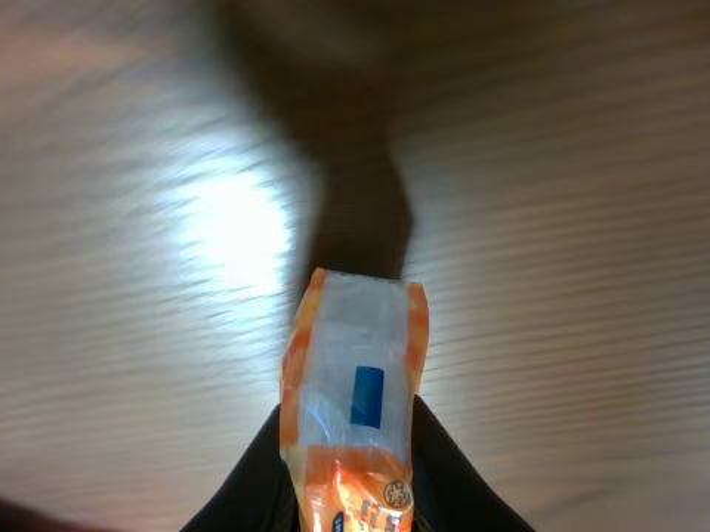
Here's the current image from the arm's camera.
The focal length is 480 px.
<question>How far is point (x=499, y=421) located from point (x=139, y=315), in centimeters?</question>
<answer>They're about 11.5 centimetres apart.</answer>
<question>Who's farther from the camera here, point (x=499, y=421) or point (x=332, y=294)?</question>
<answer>Point (x=499, y=421) is more distant.</answer>
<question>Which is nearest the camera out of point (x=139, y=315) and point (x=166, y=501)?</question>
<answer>Point (x=139, y=315) is nearer.</answer>
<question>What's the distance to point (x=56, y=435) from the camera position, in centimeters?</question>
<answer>It's roughly 14.6 centimetres from the lens.</answer>
